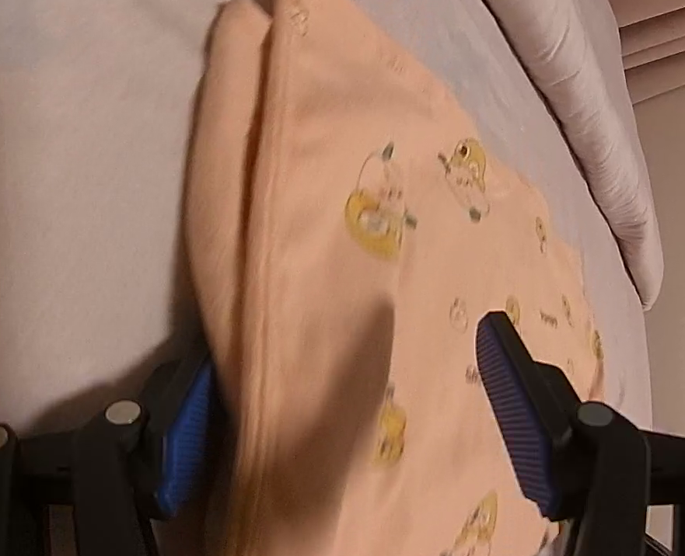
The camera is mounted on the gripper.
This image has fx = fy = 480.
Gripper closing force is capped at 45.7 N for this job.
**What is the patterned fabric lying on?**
A pale grey cloth surface

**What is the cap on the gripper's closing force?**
45.7 N

**What depth does the camera see the spot at pixel [421, 92] at (meters)?**
0.193m.

**How far into the scene is the peach garment at [365, 158], counting from the camera (meters)?**
0.152m.

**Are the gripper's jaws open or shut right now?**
The gripper's jaws are open.

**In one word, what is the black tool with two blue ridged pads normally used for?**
Gripping

